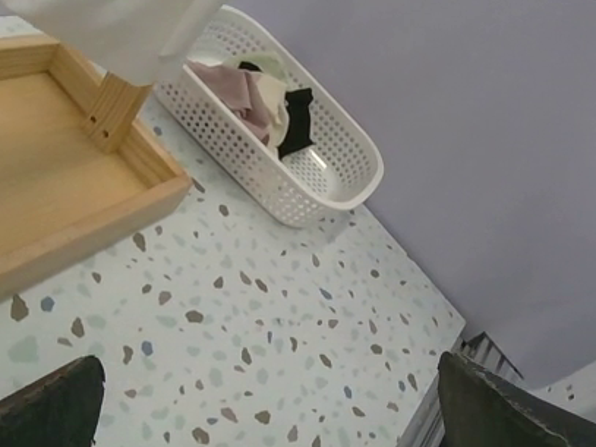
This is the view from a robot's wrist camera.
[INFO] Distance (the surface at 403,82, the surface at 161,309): 50.6 cm
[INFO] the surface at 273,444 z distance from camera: 57.0 cm
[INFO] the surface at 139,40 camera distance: 42.5 cm
